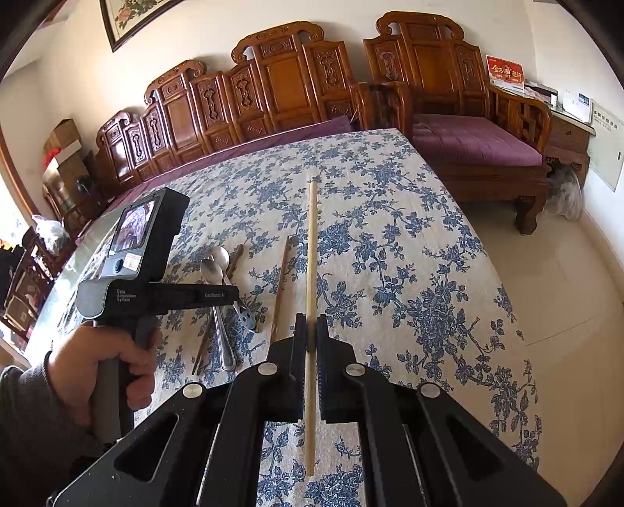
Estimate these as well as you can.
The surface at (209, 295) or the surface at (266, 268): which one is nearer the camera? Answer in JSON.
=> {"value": "surface at (209, 295)"}
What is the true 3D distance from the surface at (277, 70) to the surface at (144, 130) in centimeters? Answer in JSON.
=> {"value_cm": 102.8}
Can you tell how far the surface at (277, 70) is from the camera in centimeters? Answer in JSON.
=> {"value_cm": 98.2}
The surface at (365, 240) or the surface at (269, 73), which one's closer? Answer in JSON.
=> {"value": "surface at (365, 240)"}
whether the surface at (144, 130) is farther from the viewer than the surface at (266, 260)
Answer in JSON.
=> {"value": true}
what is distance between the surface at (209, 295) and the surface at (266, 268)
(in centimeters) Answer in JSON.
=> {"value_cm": 13.9}
